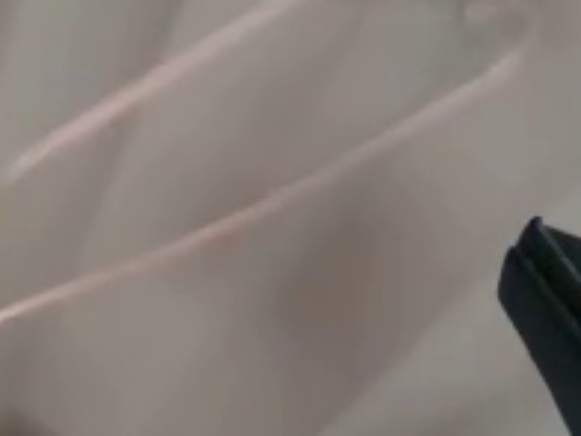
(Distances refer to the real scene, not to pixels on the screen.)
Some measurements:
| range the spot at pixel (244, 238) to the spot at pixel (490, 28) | 25.8 cm. |
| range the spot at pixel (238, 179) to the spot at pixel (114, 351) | 26.8 cm. |
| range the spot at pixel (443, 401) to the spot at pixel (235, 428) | 21.9 cm. |
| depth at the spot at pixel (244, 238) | 81.2 cm. |
